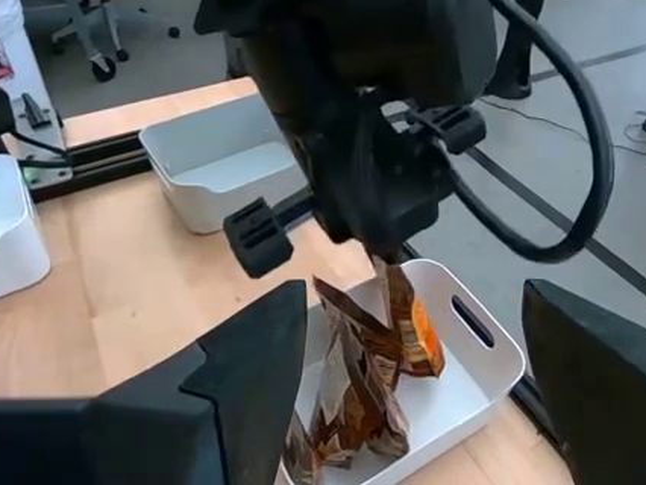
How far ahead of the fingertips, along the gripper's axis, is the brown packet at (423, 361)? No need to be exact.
roughly 22cm

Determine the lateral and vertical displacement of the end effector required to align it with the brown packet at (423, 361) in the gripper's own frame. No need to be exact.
right by 3cm, down by 18cm

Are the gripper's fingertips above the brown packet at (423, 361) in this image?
yes

